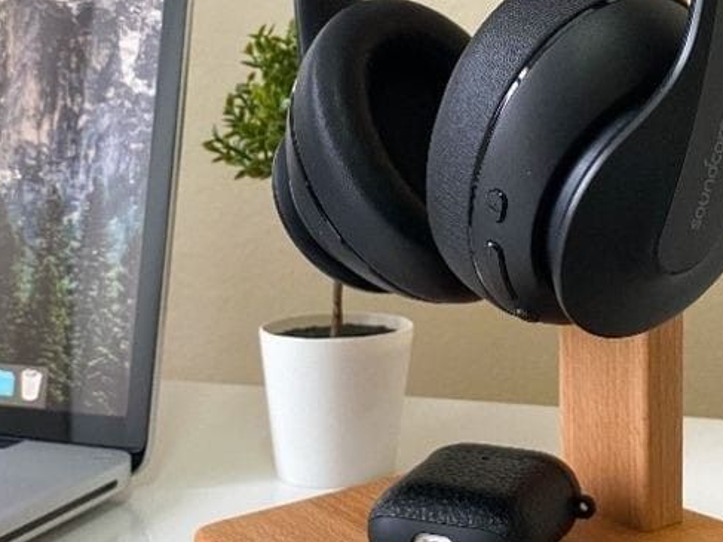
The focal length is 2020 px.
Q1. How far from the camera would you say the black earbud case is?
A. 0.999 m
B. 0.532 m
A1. B

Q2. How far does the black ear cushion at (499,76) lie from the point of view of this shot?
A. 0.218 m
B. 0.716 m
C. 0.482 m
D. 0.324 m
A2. C

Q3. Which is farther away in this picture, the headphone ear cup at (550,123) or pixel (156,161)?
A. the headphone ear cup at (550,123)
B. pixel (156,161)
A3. B

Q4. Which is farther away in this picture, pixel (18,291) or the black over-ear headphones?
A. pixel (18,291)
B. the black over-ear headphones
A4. A

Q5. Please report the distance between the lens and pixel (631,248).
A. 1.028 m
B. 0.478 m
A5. B

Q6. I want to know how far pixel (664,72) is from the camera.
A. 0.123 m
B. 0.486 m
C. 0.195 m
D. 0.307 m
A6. B

